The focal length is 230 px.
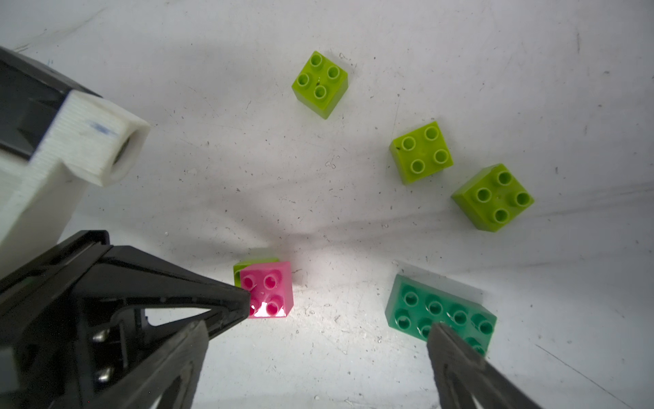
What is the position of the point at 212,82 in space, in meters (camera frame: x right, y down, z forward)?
(-0.098, -0.103, 0.210)

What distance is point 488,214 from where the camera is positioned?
0.495 feet

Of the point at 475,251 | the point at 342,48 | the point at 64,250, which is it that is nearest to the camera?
the point at 64,250

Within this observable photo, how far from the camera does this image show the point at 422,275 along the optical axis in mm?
176

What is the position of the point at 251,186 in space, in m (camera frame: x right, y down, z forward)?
(-0.060, -0.014, 0.201)

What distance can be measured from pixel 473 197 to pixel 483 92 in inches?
3.16

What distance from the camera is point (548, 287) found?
0.16 metres

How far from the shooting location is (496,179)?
0.15 m

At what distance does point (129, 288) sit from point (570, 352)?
10.78 inches

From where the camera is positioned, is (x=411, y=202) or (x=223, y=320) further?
(x=411, y=202)

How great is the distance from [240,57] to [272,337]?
23.1 cm

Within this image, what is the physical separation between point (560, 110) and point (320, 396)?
0.27m

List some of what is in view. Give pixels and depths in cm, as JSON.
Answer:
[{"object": "pink lego brick", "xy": [271, 288], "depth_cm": 15.1}, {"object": "dark green rectangle", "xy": [440, 313], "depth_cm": 15.1}]

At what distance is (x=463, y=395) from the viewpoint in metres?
0.08

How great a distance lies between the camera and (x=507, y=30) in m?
0.17

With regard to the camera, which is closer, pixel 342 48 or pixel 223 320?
pixel 223 320

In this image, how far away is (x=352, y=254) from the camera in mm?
184

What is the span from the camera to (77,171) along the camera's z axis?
0.301ft
